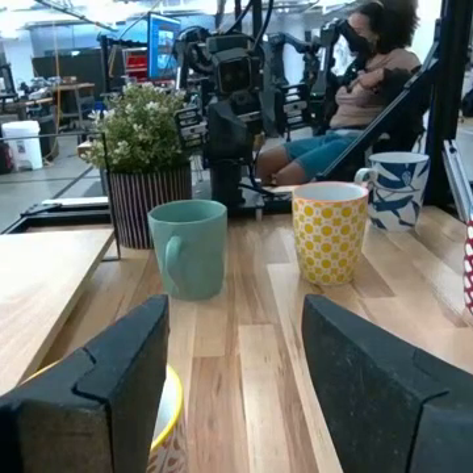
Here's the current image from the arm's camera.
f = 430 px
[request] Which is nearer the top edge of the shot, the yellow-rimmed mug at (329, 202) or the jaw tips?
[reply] The yellow-rimmed mug at (329, 202) is nearer the top of the shot than the jaw tips.
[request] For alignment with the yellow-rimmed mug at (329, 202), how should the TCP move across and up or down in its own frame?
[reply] You'd move 12.4 centimetres to the right and 6.3 centimetres down.
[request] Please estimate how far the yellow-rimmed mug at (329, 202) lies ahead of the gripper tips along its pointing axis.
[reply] Still 34.8 centimetres.
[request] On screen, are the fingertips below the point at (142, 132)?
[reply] Yes.
